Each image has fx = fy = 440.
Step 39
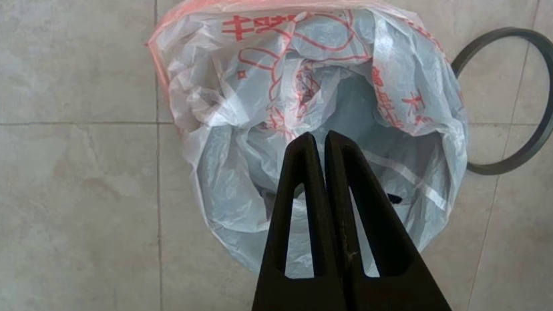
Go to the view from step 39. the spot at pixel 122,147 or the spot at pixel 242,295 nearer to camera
The spot at pixel 122,147 is closer to the camera.
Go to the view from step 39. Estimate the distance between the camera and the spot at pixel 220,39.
Roughly 35.4 centimetres.
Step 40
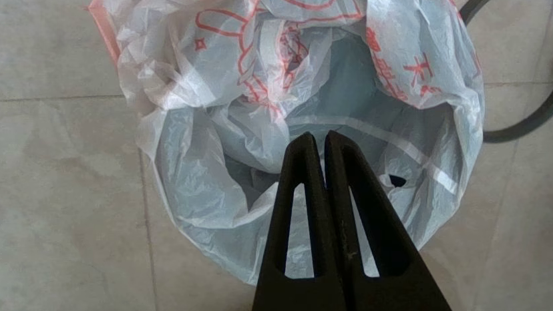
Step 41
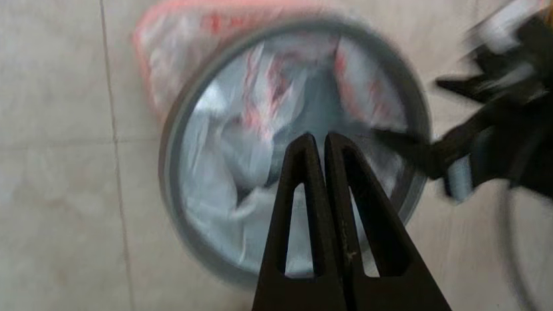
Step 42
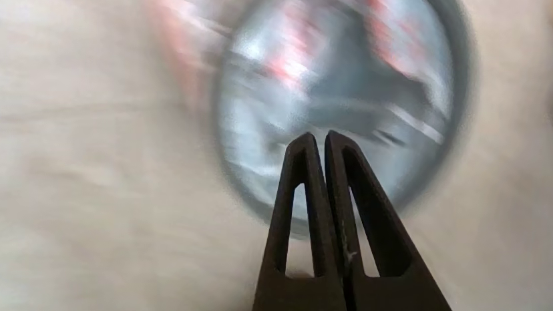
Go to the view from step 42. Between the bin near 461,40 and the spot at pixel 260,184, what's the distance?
Estimated: 22.5 centimetres.
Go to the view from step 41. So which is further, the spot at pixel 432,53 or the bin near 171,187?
It would be the spot at pixel 432,53.
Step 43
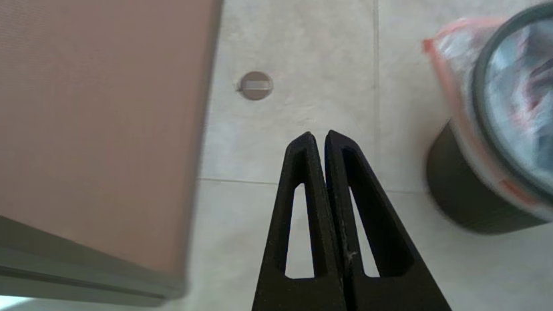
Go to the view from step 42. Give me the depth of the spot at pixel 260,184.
37.0 centimetres from the camera.
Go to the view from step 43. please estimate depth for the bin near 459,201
I'd estimate 62.0 centimetres.
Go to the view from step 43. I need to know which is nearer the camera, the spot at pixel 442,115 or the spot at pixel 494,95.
I'd say the spot at pixel 494,95.
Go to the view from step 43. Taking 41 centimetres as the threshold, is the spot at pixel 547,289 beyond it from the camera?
Yes
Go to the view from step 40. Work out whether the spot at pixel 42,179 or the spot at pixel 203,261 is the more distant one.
It's the spot at pixel 203,261.
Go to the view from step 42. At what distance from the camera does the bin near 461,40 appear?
Depth: 39.1 centimetres.
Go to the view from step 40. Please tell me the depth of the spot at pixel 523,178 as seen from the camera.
About 76.4 centimetres from the camera.
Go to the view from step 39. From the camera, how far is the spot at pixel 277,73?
Looks like 33.5 centimetres.
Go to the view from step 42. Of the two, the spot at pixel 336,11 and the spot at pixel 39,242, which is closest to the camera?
The spot at pixel 336,11, I think.
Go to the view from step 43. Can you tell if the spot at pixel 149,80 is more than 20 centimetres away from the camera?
Yes
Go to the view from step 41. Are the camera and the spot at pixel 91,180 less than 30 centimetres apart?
No
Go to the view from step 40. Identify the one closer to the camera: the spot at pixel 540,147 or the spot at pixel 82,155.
Should be the spot at pixel 82,155.
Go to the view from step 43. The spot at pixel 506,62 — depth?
49.7 centimetres.
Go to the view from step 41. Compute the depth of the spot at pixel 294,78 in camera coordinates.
Maybe 47.3 centimetres.
